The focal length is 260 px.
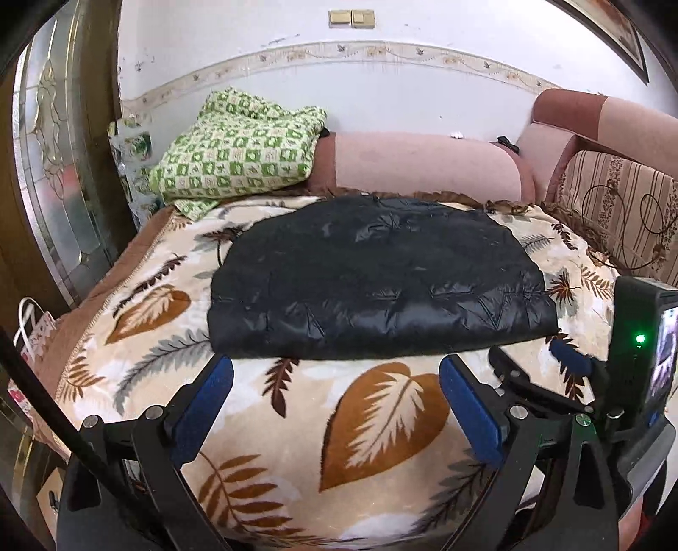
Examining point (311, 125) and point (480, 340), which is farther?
point (311, 125)

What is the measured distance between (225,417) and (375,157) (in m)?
0.724

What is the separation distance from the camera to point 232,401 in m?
0.249

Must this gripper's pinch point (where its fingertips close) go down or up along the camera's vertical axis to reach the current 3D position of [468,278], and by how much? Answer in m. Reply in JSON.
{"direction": "up", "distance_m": 0.041}

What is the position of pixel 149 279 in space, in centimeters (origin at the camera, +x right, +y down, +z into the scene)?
(-40.3, -0.8, 45.5)

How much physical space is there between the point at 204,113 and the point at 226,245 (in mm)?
617

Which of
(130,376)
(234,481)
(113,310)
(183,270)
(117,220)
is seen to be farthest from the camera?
(117,220)

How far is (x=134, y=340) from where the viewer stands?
303 mm

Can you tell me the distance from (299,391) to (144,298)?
0.334 meters

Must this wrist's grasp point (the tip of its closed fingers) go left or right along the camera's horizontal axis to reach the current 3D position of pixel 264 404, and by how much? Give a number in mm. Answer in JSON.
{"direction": "left", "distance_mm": 77}

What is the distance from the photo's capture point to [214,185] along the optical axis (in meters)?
0.640

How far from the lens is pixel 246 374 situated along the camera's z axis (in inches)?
10.93

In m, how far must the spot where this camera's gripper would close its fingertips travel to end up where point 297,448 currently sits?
0.153

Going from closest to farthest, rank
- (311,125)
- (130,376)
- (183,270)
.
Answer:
(130,376) < (183,270) < (311,125)

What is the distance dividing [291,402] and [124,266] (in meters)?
0.568

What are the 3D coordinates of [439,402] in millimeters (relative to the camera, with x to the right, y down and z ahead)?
(108, 126, 240)

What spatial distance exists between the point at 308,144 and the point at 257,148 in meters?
0.138

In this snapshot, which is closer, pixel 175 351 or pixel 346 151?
pixel 175 351

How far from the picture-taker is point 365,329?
281 millimetres

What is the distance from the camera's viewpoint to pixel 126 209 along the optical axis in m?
0.815

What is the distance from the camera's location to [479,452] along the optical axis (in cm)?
6.7

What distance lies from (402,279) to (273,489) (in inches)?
10.84

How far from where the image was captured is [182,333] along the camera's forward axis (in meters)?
0.323

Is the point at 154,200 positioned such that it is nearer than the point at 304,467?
No

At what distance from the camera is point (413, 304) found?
0.957ft

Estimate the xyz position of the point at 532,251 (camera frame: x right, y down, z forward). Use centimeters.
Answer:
(46.5, -7.4, 49.3)

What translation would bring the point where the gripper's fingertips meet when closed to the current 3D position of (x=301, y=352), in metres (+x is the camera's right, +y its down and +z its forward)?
(-0.041, 0.044, 0.159)
